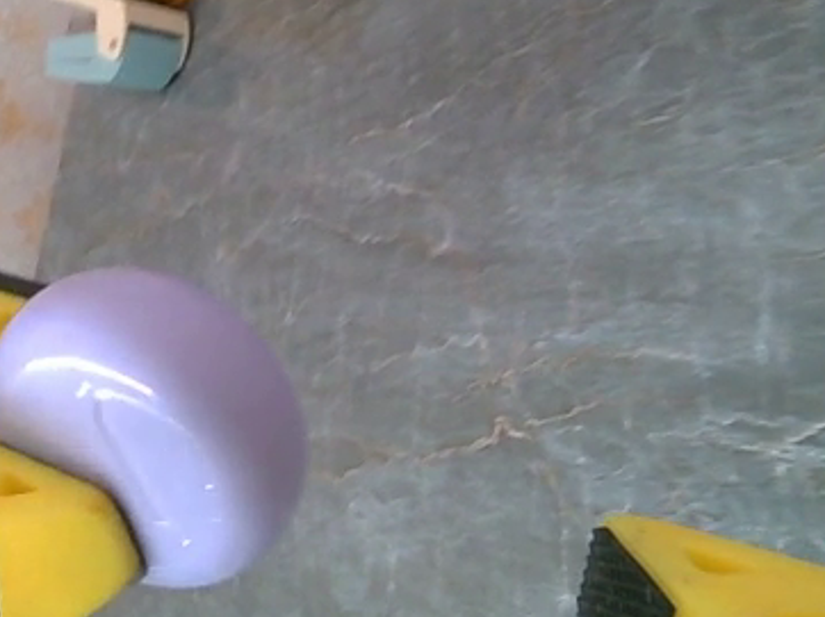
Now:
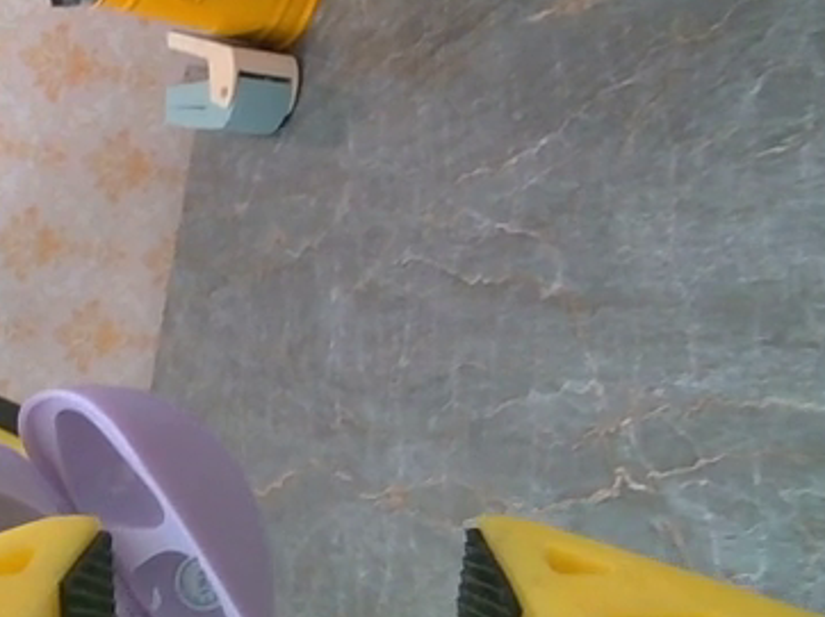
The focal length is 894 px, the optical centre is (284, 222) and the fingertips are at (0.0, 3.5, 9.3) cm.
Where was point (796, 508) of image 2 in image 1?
[661, 449]
